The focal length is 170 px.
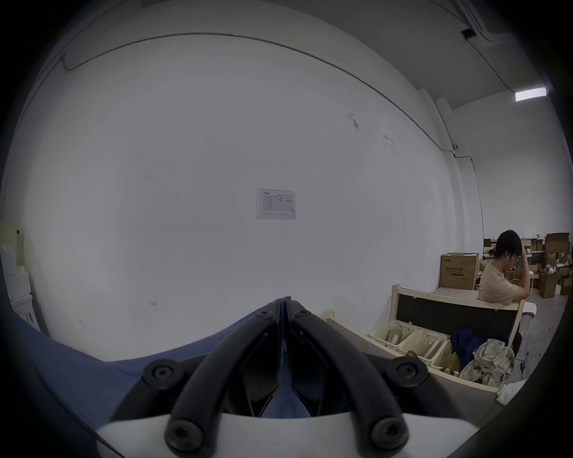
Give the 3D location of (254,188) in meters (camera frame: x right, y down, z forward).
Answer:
(-0.169, -0.215, 0.866)

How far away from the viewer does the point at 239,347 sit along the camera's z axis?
2.26 inches

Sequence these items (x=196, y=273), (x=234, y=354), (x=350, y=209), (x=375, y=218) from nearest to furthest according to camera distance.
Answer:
(x=234, y=354), (x=196, y=273), (x=350, y=209), (x=375, y=218)

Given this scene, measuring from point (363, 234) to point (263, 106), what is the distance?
1126mm

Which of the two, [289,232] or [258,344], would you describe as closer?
[258,344]

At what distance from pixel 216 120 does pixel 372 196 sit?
4.001 ft

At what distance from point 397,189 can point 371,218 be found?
54.7cm

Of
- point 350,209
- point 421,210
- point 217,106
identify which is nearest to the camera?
point 217,106

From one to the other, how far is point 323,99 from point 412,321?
206.4 centimetres

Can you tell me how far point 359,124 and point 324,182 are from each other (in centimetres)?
81.1

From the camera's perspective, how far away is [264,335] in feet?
0.237

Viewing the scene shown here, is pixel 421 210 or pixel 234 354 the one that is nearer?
pixel 234 354

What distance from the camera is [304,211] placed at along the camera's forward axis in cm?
97.0

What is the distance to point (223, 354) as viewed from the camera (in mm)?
52

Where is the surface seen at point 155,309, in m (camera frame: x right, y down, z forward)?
(-0.653, 0.400, 0.618)

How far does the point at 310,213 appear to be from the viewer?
985 millimetres

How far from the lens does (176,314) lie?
66.1cm

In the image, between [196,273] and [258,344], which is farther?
[196,273]

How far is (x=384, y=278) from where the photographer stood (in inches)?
48.34

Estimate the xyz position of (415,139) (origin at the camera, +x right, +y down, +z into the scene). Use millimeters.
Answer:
(1857, -1295, 1754)

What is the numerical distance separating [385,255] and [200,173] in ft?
4.701

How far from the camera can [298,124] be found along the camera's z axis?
1.004m

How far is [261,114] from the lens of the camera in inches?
35.67
